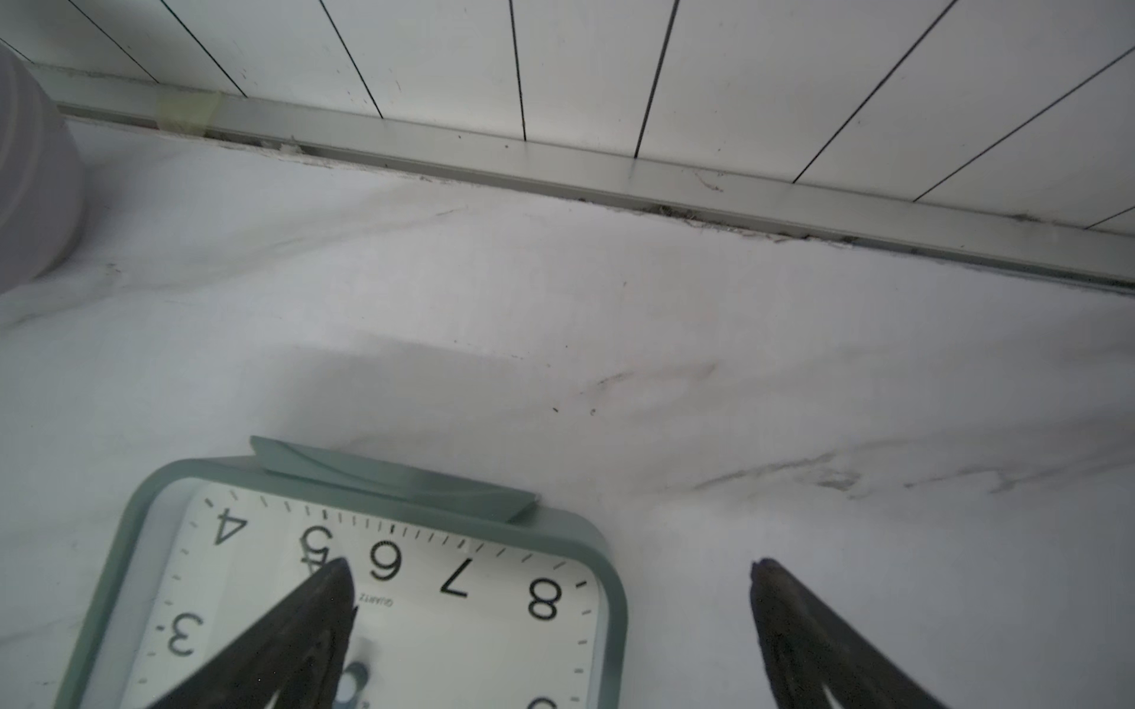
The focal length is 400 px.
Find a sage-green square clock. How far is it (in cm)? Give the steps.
Pixel: (380, 588)
Endpoints: (101, 572), (616, 572)
Apparent span = 616 − 101 = 515 px
Physical span ≈ 14.5 cm
Distance from the camera = focal length × physical span ÷ apparent span = 400 × 14.5 ÷ 515 = 11.3 cm
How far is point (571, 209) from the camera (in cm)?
17.7
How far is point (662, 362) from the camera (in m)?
0.16
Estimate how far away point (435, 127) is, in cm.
19.4
